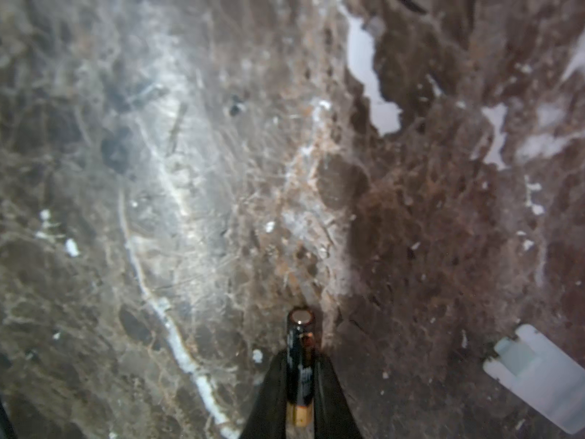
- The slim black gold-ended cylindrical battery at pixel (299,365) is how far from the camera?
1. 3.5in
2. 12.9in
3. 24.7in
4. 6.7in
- 1.
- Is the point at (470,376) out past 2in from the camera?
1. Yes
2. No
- 1.
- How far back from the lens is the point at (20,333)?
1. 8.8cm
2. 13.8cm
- 1.
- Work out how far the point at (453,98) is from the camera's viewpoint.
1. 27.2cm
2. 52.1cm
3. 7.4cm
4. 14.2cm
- 3.
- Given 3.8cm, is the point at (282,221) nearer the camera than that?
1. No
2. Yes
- 1.
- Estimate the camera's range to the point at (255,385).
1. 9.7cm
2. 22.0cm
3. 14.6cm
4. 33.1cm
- 1.
